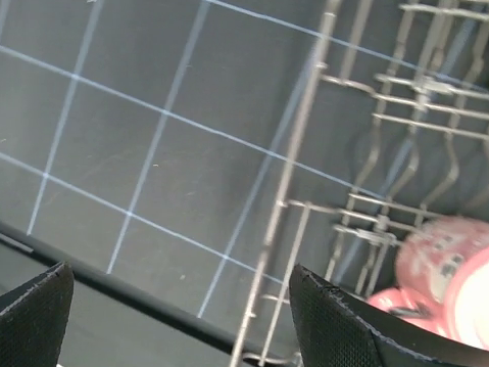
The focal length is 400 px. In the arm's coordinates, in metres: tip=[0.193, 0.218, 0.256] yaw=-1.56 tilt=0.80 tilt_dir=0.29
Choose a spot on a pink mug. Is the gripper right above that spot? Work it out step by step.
Pink mug: pixel (454, 263)
Spot straight below the gripper: (254, 217)
Error right in the picture ≈ 0.135 m
Error up in the picture ≈ -0.015 m
Picture right, in the arm's axes = (cos(yaw), sin(yaw)) = (cos(-1.56), sin(-1.56)) = (0.011, -1.000)
Picture up, in the arm's axes = (-sin(yaw), cos(yaw)) = (1.000, 0.011)
Move = error right * picture right + error up * picture up = 0.135 * (0.011, -1.000) + (-0.015) * (1.000, 0.011) = (-0.014, -0.135) m
Target = tip + move = (0.193, 0.218) + (-0.014, -0.135) = (0.179, 0.083) m
Distance to move = sqrt((-0.014)^2 + (-0.135)^2) = 0.136 m
Lined up (within 0.02 m)? 0.136 >= 0.02, so no
